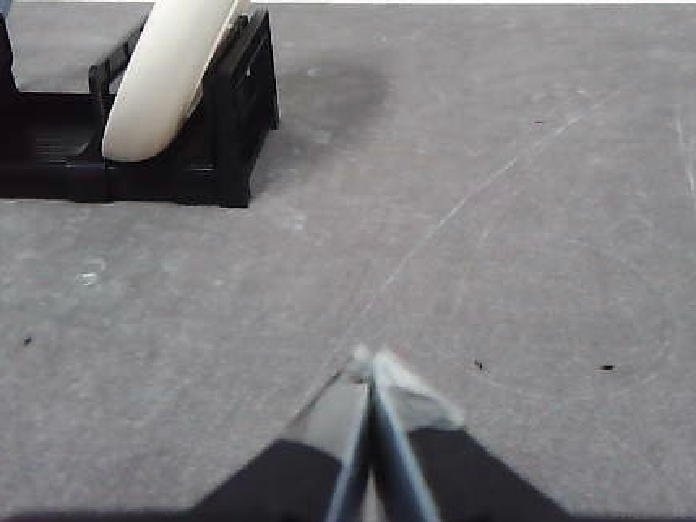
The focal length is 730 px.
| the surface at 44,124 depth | 50.1 centimetres. |
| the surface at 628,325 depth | 32.0 centimetres. |
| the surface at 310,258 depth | 37.1 centimetres. |
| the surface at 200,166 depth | 41.0 centimetres. |
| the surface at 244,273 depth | 36.2 centimetres. |
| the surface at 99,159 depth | 41.5 centimetres. |
